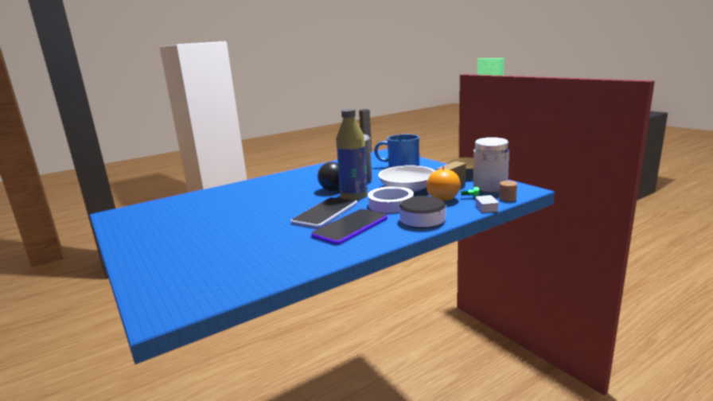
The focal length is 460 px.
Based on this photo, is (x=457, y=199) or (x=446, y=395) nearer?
(x=457, y=199)

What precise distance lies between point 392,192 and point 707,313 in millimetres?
1470

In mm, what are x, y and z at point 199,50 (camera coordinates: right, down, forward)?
(-864, -825, 2516)

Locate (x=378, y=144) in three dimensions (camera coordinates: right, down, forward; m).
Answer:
(0.057, -0.147, 1.197)

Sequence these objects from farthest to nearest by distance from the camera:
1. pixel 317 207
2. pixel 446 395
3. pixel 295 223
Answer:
pixel 446 395
pixel 317 207
pixel 295 223

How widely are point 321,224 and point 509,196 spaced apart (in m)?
0.382

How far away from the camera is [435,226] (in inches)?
32.28

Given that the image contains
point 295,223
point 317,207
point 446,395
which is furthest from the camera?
point 446,395

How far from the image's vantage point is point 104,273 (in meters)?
2.229

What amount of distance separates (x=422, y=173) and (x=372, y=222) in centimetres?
27.9

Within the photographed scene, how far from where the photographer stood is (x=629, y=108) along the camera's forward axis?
1.097 m

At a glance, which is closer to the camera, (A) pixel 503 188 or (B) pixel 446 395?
(A) pixel 503 188

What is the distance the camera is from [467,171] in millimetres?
1054

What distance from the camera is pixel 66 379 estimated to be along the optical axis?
1561 mm

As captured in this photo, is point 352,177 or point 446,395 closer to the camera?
point 352,177

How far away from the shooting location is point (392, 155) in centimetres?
117.0

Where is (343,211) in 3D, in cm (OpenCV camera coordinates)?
(-2.6, 2.1, 91.2)

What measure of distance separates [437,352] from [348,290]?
1.803ft

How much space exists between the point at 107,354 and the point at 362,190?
1.298 metres

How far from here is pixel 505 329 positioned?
1622mm

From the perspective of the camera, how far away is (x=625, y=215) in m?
1.167

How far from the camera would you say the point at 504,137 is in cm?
143.0

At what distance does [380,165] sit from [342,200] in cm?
30.4
